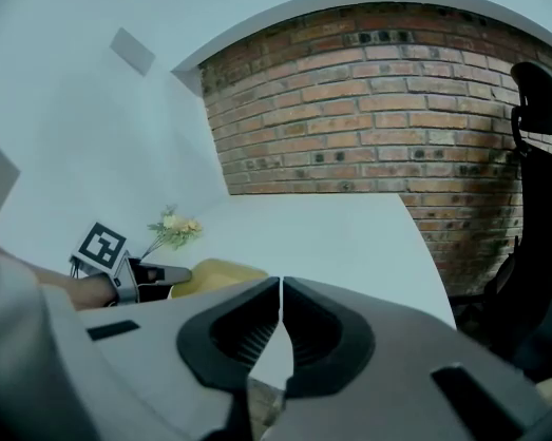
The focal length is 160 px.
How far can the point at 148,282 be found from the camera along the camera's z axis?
209 mm

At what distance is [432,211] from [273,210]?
632 millimetres

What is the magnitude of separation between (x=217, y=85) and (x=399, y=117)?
74.9 cm

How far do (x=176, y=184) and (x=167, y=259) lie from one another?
32.7 centimetres

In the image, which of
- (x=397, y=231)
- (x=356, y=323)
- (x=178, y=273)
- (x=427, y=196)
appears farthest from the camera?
(x=427, y=196)

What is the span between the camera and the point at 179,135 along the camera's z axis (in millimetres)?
575

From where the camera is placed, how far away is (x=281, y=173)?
661 mm

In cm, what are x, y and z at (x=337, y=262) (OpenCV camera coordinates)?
(12.8, 9.0, 32.0)

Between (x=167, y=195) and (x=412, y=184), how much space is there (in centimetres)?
95.0

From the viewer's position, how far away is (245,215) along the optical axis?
59.7 cm

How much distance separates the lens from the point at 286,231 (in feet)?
1.501

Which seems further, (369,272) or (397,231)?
(397,231)

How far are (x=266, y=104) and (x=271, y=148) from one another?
0.577ft

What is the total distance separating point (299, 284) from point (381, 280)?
0.245 meters

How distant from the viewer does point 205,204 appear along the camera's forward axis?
738mm

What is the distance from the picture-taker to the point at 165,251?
48.0 cm

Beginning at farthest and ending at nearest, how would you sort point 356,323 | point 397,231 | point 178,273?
point 397,231 → point 178,273 → point 356,323

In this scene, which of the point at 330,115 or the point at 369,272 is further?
the point at 330,115

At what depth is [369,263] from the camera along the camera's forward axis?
0.294 m

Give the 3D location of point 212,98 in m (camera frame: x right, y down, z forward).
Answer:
(-0.306, -0.559, 0.598)

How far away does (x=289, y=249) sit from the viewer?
38.8 cm

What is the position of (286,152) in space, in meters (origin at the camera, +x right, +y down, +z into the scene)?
(0.041, -0.273, 0.602)
